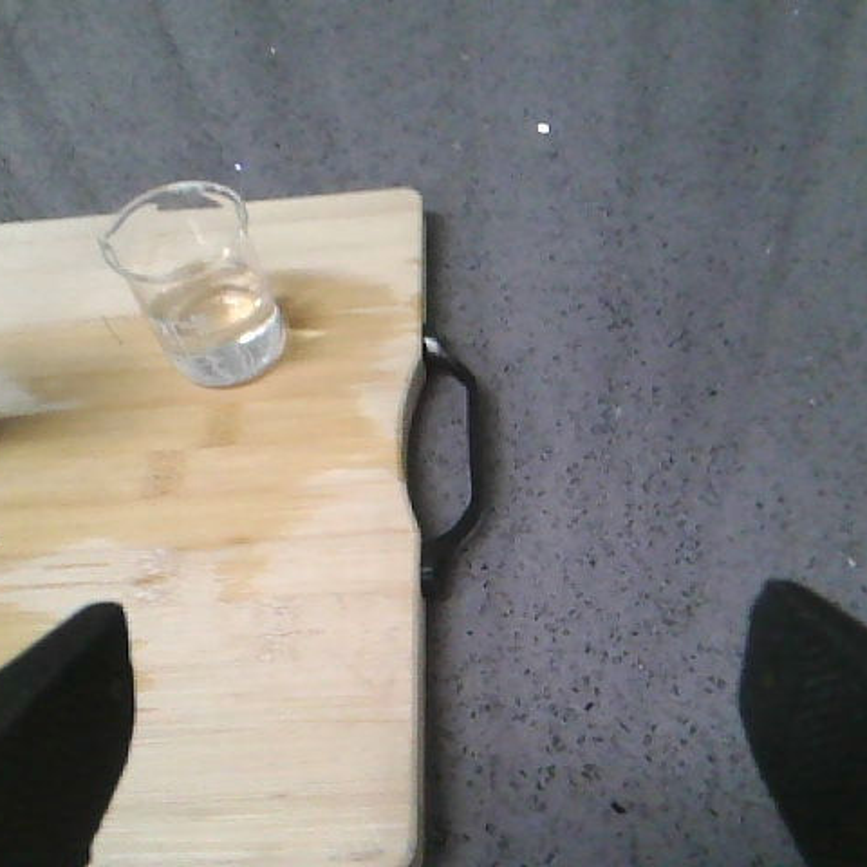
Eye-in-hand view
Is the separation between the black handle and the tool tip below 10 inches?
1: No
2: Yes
2
